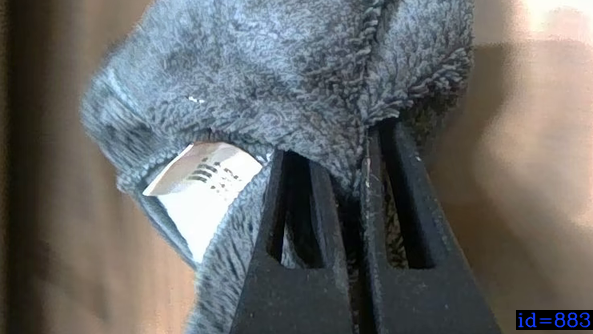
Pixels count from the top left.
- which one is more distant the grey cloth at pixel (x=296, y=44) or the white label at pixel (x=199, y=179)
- the white label
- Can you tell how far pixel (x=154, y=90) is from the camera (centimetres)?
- ~11.8 cm
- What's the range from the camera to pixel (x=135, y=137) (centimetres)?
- ~12.9 cm
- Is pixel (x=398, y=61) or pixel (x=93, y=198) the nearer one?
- pixel (x=398, y=61)
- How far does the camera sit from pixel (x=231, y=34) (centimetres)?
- ~11.1 cm
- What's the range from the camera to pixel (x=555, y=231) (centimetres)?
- ~12.0 cm
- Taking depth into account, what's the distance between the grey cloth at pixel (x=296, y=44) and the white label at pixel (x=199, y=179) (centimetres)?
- ~4.4 cm
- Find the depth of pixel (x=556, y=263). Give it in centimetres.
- ~12.2 cm
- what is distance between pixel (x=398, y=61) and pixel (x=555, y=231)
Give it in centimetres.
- ~5.5 cm
